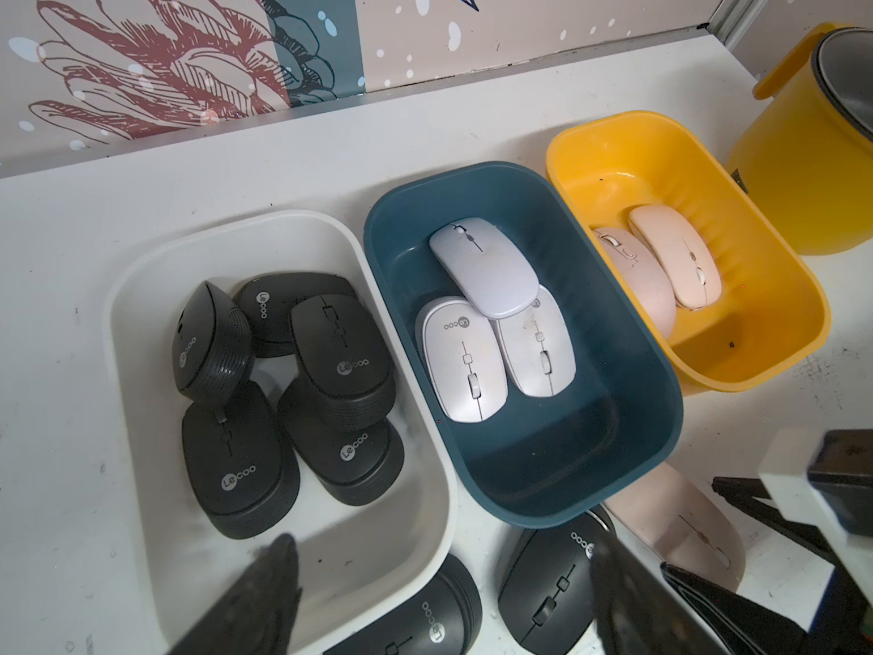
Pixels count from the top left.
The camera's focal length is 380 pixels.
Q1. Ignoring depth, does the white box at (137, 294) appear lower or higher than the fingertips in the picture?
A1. The white box at (137, 294) is higher in the picture.

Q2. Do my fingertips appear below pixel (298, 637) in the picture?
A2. No.

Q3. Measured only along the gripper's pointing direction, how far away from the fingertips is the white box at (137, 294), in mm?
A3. 172 mm ahead.

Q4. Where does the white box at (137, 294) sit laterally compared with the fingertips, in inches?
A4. Roughly 7.9 in left.

